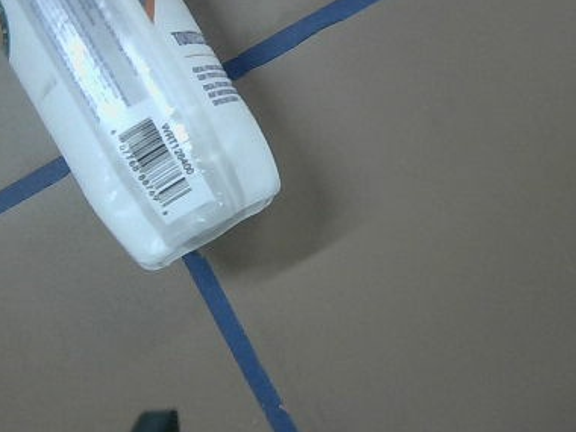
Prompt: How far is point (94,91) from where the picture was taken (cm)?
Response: 26.1

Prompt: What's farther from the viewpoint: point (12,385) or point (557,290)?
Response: point (12,385)

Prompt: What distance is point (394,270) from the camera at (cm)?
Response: 31.8

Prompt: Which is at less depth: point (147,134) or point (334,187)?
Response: point (147,134)

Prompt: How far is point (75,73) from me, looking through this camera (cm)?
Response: 26.2

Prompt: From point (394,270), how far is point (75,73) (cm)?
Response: 15.8

